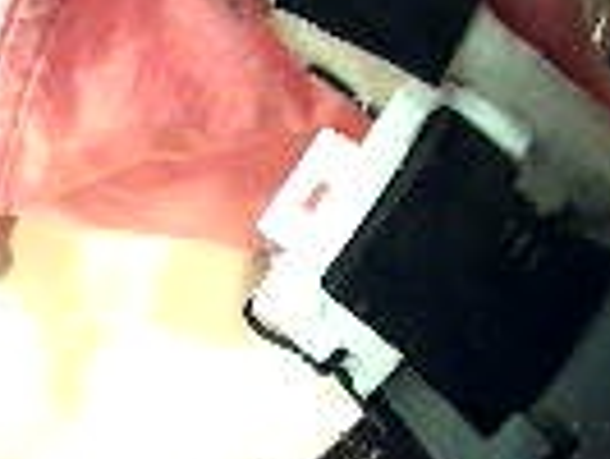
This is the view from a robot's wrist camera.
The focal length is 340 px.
> Depth reading at the surface at column 227, row 360?
23.8 cm
> is the surface at column 75, row 364 further away than 10 cm from cam
yes
> Can you estimate how far the surface at column 6, row 245 is from the surface at column 213, row 337?
26.3 cm
> How long would a straight line from the surface at column 94, row 442 to the surface at column 116, row 397 be?
5.6 cm
> I want to know how far the surface at column 116, row 397 is from the camera.
23.7 cm
> How far off is the surface at column 213, row 337 from whoever took this picture?
24.3 cm
